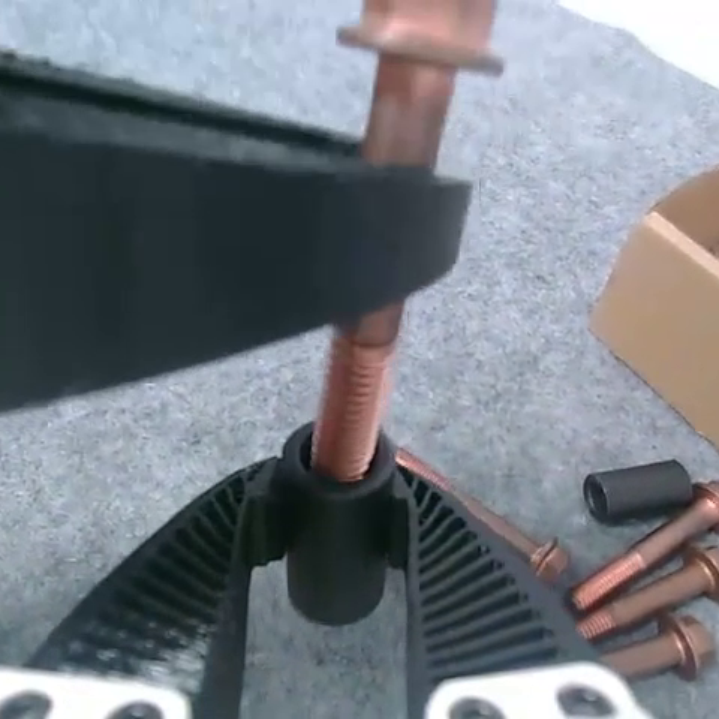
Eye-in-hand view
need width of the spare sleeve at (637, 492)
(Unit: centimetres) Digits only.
1.9
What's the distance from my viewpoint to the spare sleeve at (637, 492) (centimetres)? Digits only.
24.3
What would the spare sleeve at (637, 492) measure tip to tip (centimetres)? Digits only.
3.9
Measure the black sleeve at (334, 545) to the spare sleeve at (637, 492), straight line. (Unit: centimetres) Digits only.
16.0
